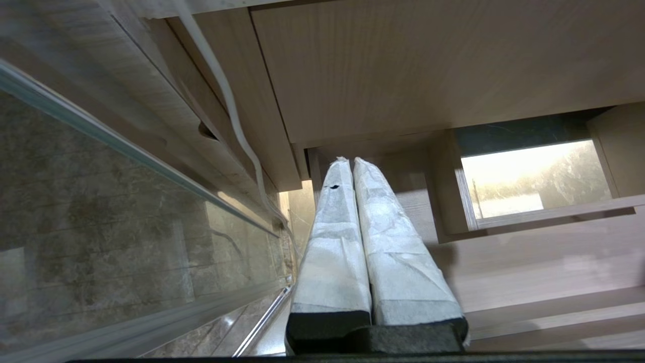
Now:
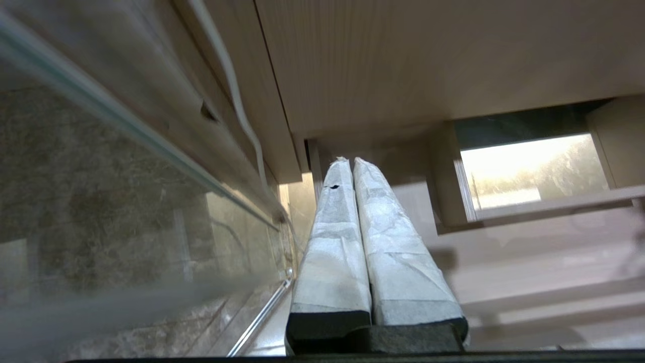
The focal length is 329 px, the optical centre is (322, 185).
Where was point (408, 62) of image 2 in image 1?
[408, 75]
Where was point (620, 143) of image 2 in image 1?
[622, 150]
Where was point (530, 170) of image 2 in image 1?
[532, 175]
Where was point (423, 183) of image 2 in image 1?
[424, 191]
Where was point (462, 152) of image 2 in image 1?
[463, 159]
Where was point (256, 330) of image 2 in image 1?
[256, 338]
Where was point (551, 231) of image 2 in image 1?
[553, 238]
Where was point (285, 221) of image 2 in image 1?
[284, 228]
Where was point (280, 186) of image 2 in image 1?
[280, 194]
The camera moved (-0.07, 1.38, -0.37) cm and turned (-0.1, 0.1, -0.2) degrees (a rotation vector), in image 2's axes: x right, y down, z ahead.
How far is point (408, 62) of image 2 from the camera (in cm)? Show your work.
Same point in image 1: (408, 75)
Lens distortion: small
Corrected for the turn = (408, 75) rotated by (0.1, -0.1, 0.2) degrees = (408, 75)
Disparity in y = 75 - 62 = 13 px
Pixels from centre = 75 - 185 = -110 px
Depth = (focal length × move down - pixels from centre × move ahead) / disparity = (329 × 1.38 - (-110) × (-0.37)) / 13 = (454.02 - 40.7) / 13 = 413.32 / 13 = 31.8 cm
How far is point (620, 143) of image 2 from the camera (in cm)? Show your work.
Same point in image 1: (622, 150)
Lens distortion: small
Corrected for the turn = (622, 150) rotated by (0.1, -0.1, 0.2) degrees = (621, 151)
Disparity in y = 151 - 143 = 8 px, too small to triangulate
Estimated depth ≈ 58.0 cm
